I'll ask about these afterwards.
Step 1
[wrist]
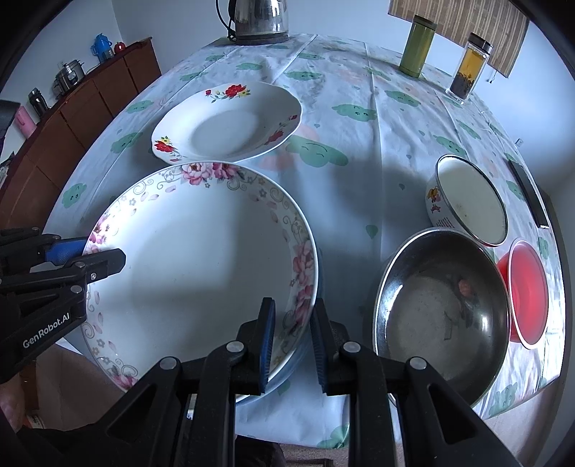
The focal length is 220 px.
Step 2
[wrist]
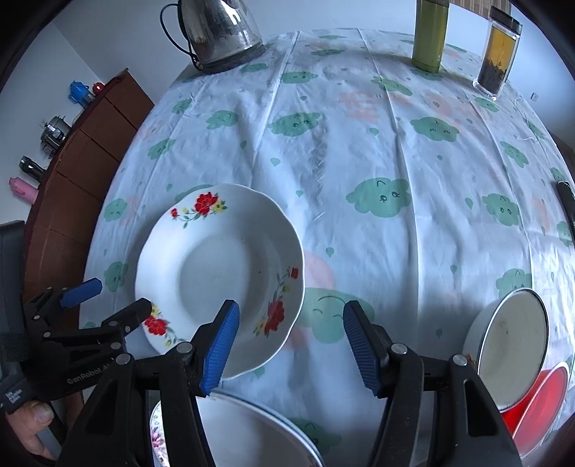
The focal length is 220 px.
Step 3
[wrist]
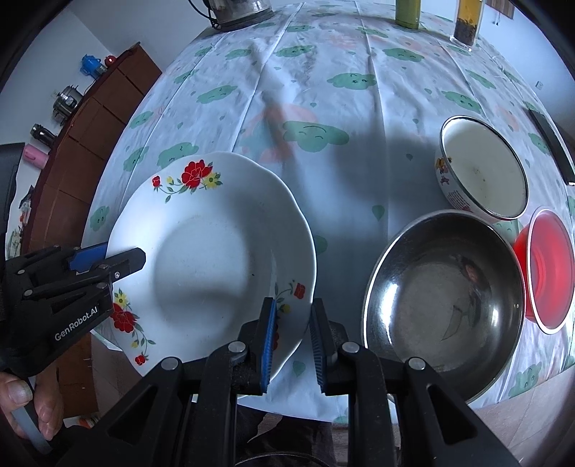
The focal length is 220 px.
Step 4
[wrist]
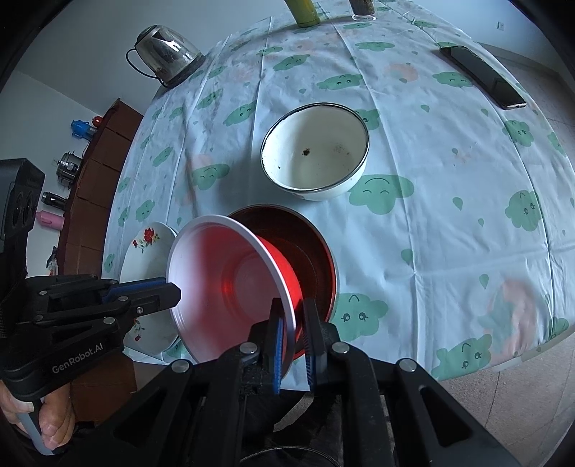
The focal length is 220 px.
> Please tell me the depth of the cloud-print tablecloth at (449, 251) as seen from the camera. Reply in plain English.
It's roughly 16.4 cm from the lens.
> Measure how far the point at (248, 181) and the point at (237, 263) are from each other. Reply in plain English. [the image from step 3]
I get 5.9 cm.
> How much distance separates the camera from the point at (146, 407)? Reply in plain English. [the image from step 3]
The camera is 4.7 cm from the point at (146, 407).
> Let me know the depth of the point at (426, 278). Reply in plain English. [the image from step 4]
About 16.9 cm.
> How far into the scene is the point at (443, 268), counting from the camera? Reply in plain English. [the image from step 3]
It's about 13.3 cm away.
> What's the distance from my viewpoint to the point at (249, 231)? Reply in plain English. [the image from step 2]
That's 20.6 cm.
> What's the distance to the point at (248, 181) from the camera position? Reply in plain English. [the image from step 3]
Around 14.6 cm.
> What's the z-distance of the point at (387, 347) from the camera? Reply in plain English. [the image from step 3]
The camera is 13.1 cm from the point at (387, 347).
